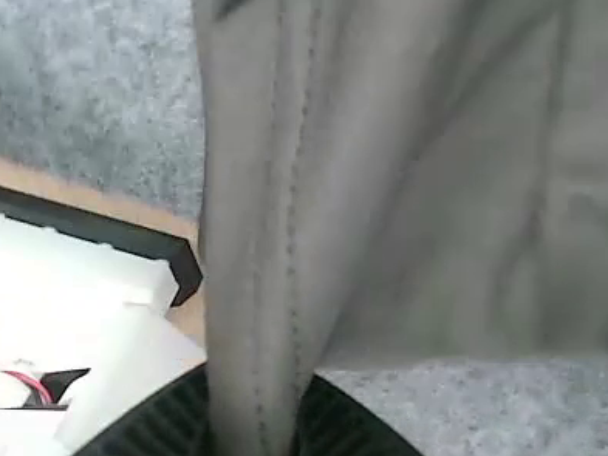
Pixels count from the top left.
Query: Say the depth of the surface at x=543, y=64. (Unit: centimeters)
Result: 14.3
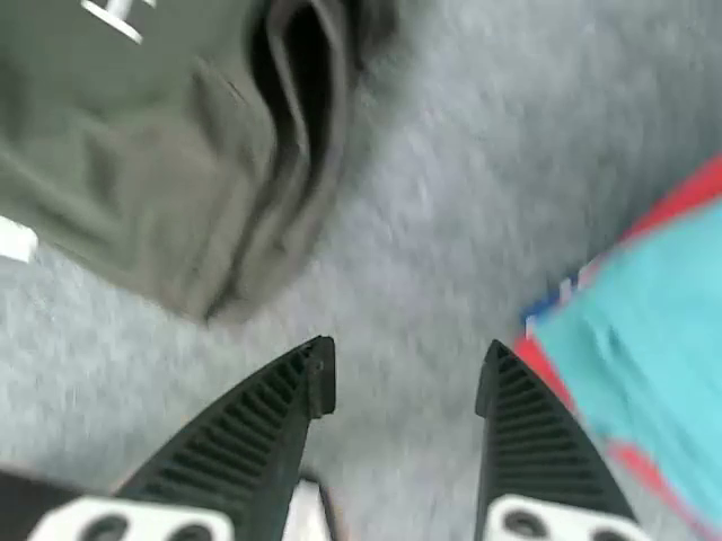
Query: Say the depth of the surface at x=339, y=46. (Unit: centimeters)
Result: 19.0
